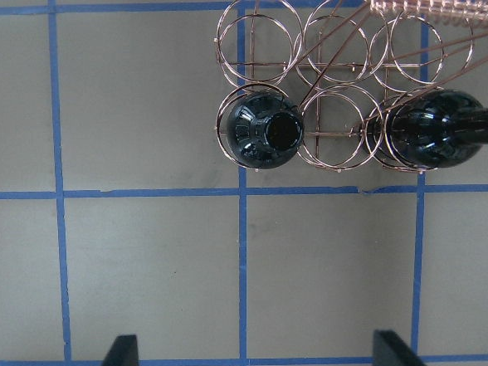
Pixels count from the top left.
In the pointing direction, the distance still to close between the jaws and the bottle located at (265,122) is 102 mm.
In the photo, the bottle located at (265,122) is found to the right of the gripper.
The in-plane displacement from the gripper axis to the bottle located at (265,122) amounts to 15 mm right and 100 mm up.
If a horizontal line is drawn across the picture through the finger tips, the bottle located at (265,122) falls above it.
